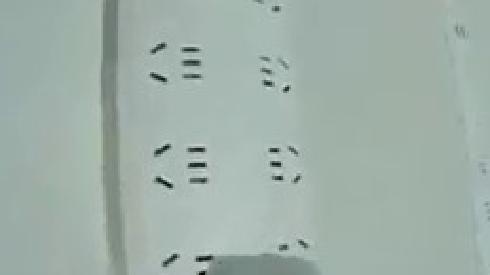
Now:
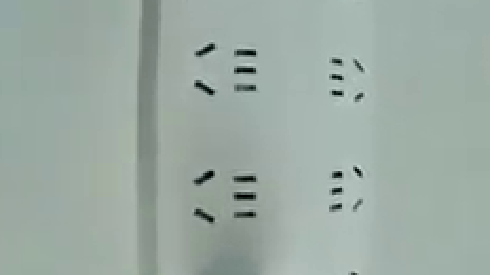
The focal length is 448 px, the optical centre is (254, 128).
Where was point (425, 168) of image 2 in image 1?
[358, 160]
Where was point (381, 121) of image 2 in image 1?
[312, 119]
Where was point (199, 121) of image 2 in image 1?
[158, 107]
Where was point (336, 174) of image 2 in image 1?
[274, 150]
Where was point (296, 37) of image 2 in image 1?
[232, 38]
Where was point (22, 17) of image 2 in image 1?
[3, 33]
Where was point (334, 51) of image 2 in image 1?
[264, 51]
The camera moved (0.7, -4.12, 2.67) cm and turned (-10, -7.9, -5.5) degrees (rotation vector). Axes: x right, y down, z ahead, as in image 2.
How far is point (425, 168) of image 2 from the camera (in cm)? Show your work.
Match in image 1: (358, 160)
Lens distortion: too large to triangulate
Depth ≈ 23.5 cm
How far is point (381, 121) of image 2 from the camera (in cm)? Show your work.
Match in image 1: (312, 119)
Lens distortion: small
With the camera's turn undone = (312, 119) rotated by (10, 7.9, 5.5) degrees = (383, 47)
Parallax in y = 47 - 121 = -74 px
Pixels from centre = 47 - 128 = -81 px
Depth = (focal length · move down - pixels from centre · move ahead) / parallax = (448 · (-4.12) - (-81) · 2.67) / (-74) = (-1845.76 - (-216.27)) / (-74) = -1629.49 / (-74) = 22.0 cm
